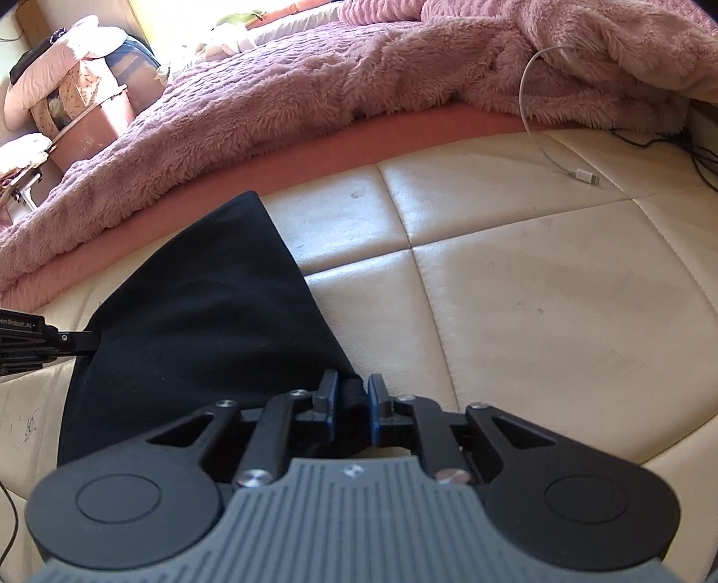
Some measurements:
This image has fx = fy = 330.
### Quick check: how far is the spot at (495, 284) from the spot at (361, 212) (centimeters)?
12.7 centimeters

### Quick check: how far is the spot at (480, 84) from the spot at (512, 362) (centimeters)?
33.4 centimeters

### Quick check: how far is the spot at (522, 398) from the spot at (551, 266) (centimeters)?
9.2 centimeters

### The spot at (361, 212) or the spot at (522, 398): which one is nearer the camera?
the spot at (522, 398)

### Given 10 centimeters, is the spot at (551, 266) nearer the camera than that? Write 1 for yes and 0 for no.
0

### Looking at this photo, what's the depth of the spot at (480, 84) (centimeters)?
31.5 centimeters

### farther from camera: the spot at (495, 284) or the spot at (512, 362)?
the spot at (495, 284)

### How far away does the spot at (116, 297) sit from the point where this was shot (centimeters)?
21.5 centimeters

